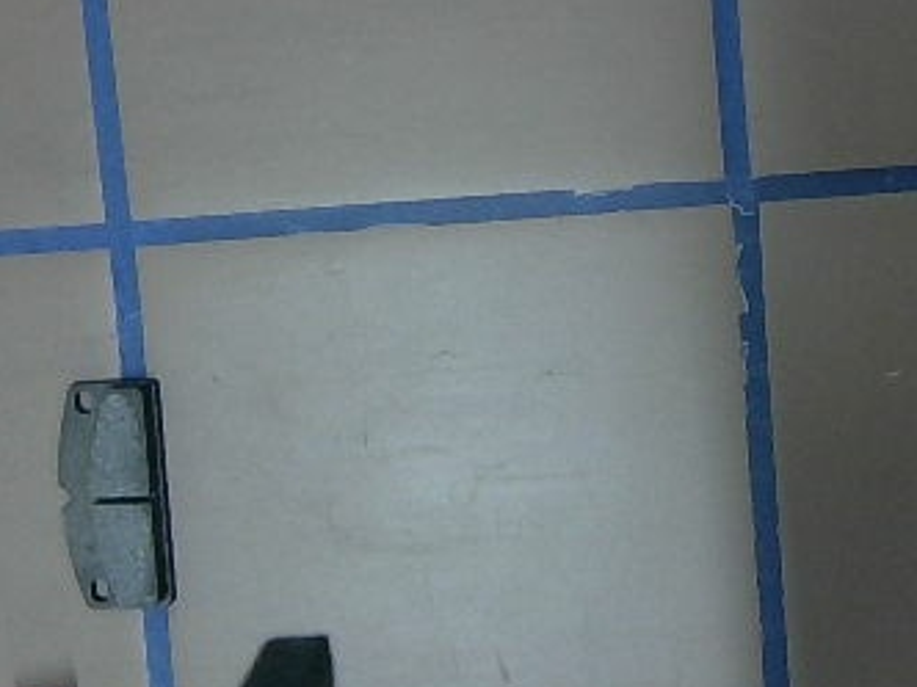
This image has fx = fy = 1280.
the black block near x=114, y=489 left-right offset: 8.2 inches left.
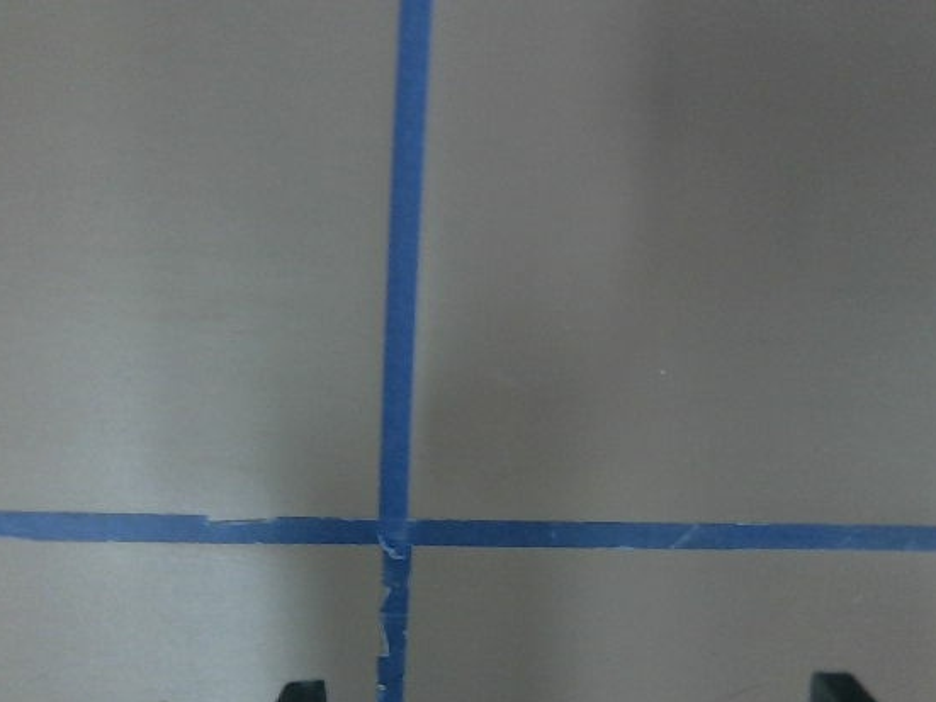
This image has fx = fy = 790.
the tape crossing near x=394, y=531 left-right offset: 2.0 inches left.
